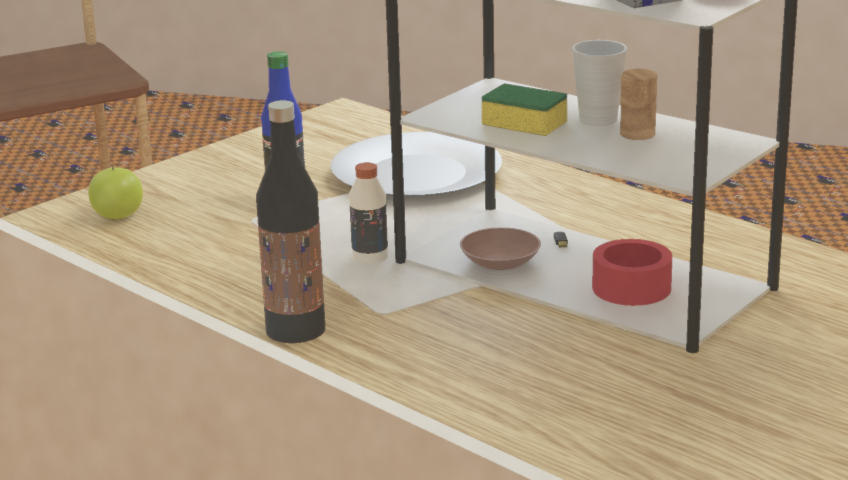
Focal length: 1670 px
Question: the depth at the plate at [421, 162], in m?
Answer: 2.61 meters

Question: the depth at the spot at pixel [618, 272], in m?
Answer: 2.12 meters

Question: How far away from the viewer does the cylinder at [638, 104] sit, in m?
Answer: 2.09 meters

